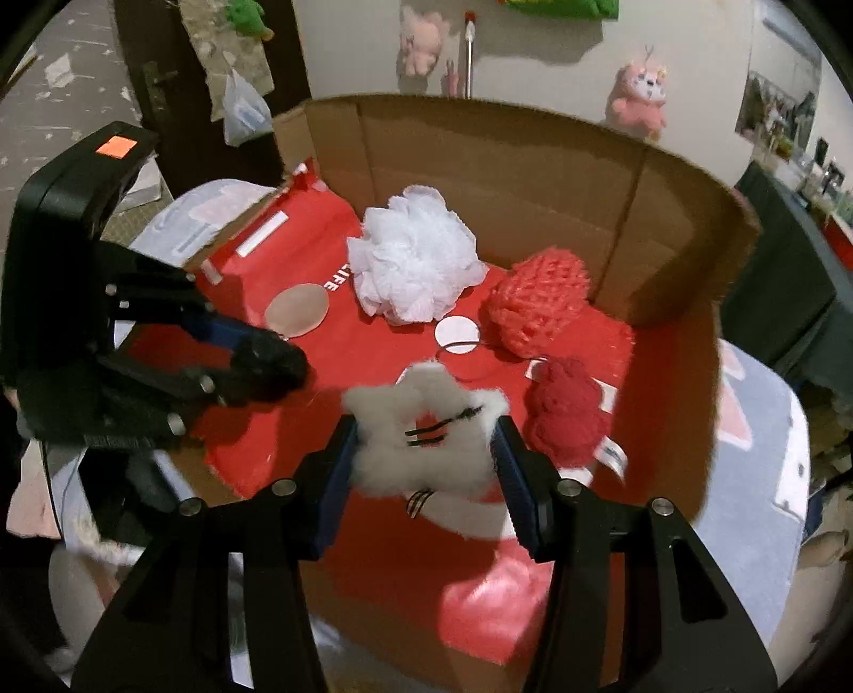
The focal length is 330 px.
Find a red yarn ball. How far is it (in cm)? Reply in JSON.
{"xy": [540, 297], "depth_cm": 18.8}
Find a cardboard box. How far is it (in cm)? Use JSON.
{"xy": [661, 236], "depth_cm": 16.2}
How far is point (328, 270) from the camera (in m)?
0.285
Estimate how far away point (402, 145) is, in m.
0.225
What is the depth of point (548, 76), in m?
0.754
